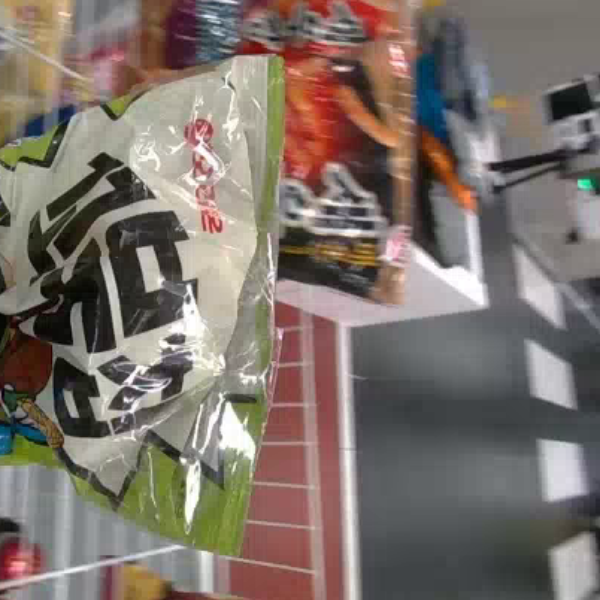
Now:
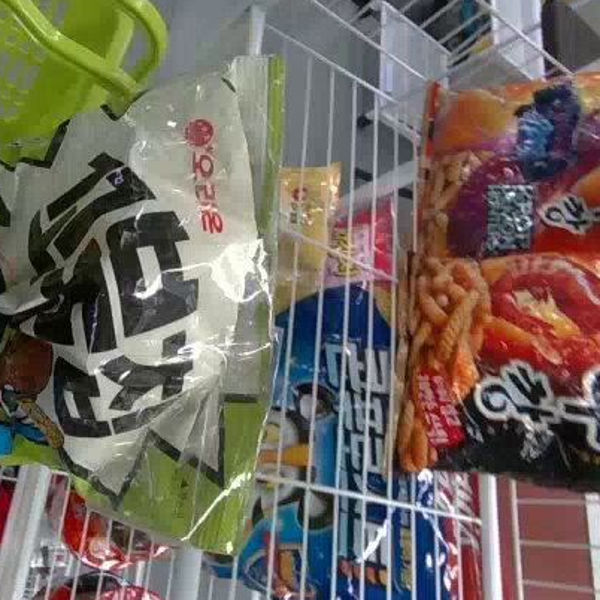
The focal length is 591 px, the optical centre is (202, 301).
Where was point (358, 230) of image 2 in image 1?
[96, 63]
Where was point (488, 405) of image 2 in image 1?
hidden
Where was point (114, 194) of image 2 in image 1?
moved
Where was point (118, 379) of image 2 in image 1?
moved
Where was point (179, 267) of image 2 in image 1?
moved
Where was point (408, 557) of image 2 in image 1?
hidden
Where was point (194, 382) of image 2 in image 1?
moved
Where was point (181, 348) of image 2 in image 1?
moved
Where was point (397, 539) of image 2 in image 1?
hidden
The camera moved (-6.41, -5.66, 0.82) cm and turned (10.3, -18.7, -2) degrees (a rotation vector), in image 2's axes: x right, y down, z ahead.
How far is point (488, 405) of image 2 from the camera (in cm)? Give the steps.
Same point in image 1: hidden, so can't triangulate
Depth ≈ 36.7 cm
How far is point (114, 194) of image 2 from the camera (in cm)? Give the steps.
Same point in image 1: it moved, so can't triangulate
Depth ≈ 16.7 cm
